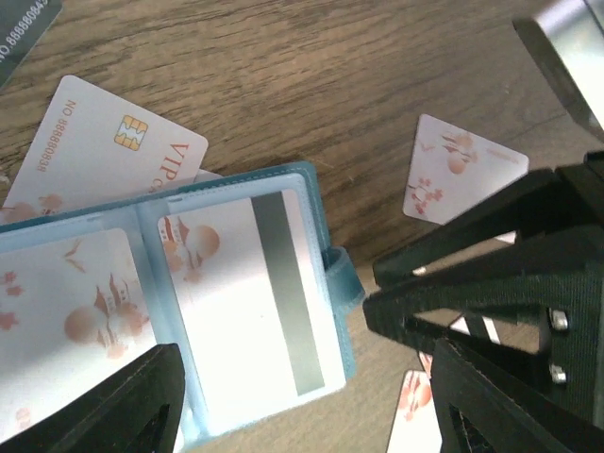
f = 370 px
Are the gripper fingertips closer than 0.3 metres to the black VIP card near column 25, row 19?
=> yes
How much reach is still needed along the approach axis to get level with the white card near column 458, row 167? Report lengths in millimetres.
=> 127 millimetres
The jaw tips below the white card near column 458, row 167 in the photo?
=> yes
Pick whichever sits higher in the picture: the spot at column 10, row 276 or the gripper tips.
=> the spot at column 10, row 276
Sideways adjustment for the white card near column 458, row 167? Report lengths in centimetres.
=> right by 8.3 centimetres
